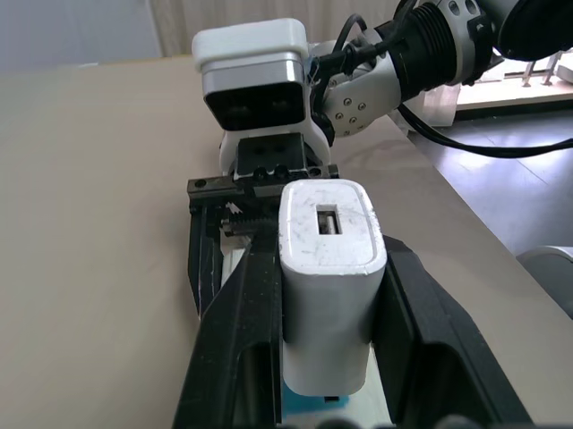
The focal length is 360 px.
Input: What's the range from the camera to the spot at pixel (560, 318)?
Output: about 174 mm
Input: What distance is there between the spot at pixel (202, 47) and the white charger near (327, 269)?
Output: about 113 mm
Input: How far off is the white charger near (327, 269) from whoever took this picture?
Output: about 72 mm
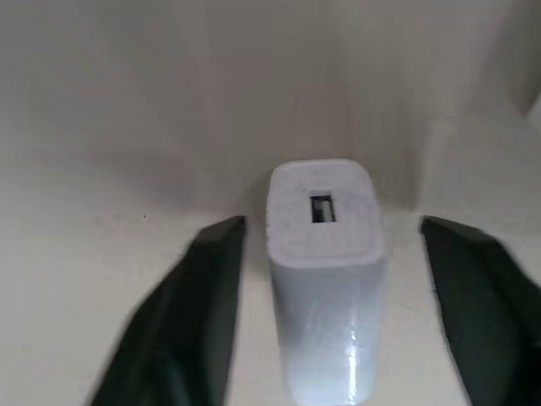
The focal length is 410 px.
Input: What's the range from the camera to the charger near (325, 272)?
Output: about 80 mm
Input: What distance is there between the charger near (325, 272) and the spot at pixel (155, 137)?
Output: about 52 mm
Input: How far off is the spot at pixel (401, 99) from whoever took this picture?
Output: about 93 mm
